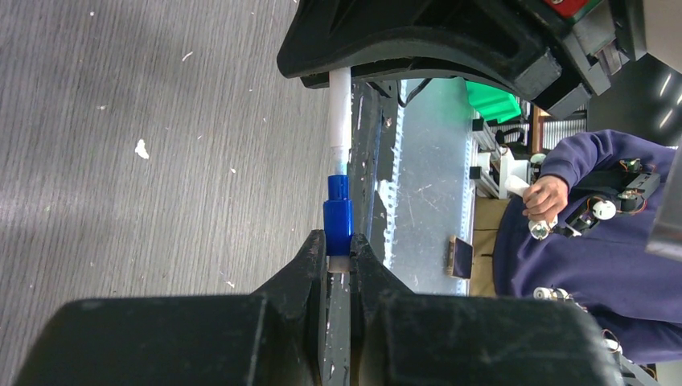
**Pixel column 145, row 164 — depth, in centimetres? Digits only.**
19.0

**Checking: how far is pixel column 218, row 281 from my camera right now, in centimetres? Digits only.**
23.2

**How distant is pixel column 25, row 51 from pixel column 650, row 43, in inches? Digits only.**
8.8

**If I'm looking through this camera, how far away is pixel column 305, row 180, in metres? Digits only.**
0.308

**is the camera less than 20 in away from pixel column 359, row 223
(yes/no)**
Yes.

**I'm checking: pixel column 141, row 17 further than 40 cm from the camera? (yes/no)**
No.

